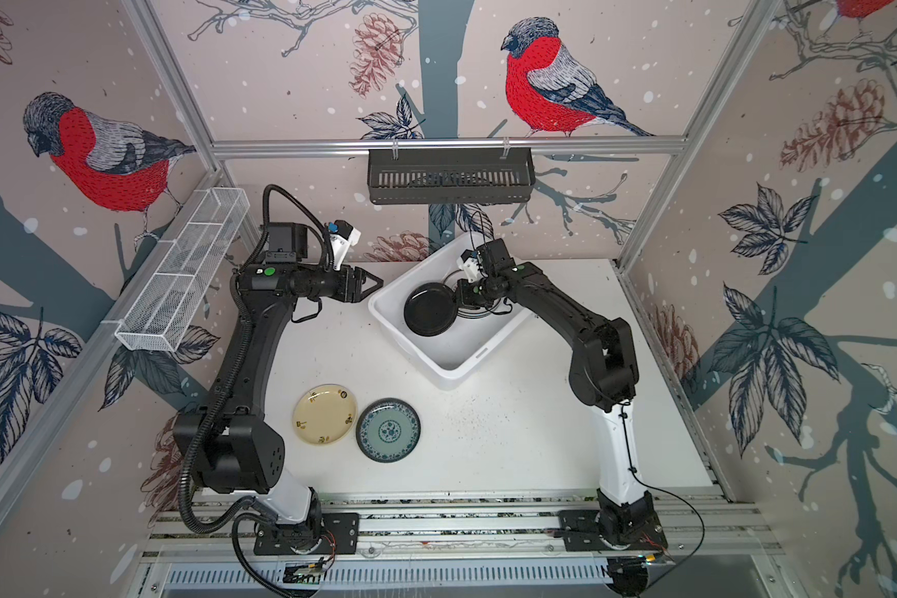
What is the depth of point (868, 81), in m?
0.546
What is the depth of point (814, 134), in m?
0.624
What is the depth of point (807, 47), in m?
0.642
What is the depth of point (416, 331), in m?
0.974
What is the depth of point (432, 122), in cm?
94.0
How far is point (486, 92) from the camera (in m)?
0.880
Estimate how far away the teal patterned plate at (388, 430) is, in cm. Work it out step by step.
Edge pixels: (366, 453), (411, 407)
True size ≈ 14.6 cm
Apparent size = √((411 − 366)² + (453 − 407)²) = 64 px
Focal length ≈ 370 px
Depth = focal length × true size ÷ apparent size = 370 × 14.6 ÷ 64 = 84.4 cm
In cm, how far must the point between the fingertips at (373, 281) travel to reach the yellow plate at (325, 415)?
37.0
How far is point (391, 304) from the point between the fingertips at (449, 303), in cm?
15.4
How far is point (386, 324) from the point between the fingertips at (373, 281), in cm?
16.6
